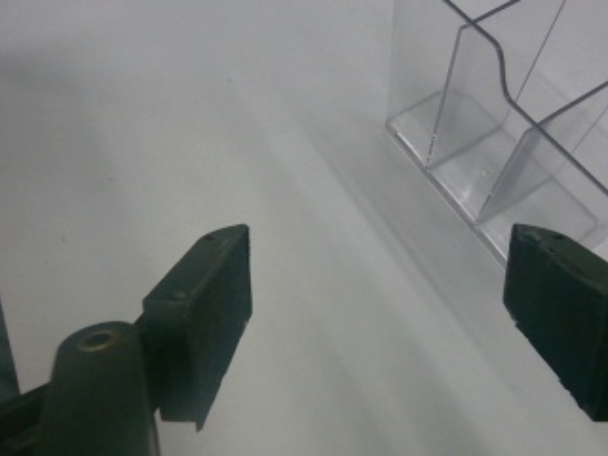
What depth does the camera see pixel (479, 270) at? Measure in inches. Depth: 7.9 in.
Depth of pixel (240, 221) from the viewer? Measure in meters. 0.233 m from the camera.
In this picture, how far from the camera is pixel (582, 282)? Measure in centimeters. Approximately 6.8 cm.
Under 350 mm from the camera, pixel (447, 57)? Yes
